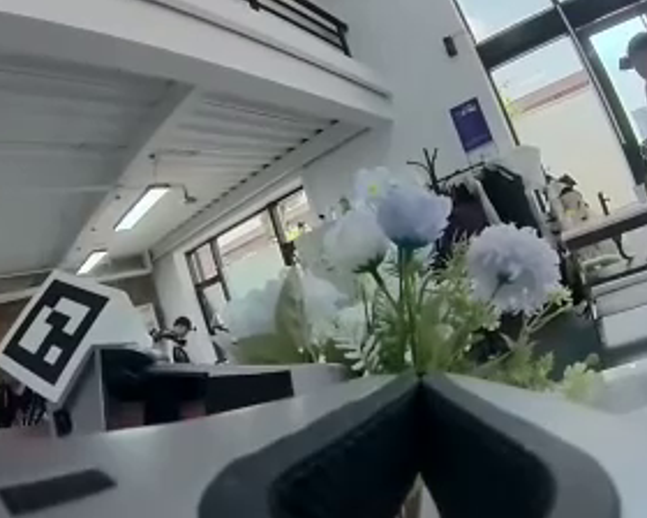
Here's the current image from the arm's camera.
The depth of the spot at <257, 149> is 386 cm.
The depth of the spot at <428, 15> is 284 cm.
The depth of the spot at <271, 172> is 435 cm.
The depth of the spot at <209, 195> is 492 cm.
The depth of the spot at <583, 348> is 188 cm.
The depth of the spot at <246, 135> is 341 cm.
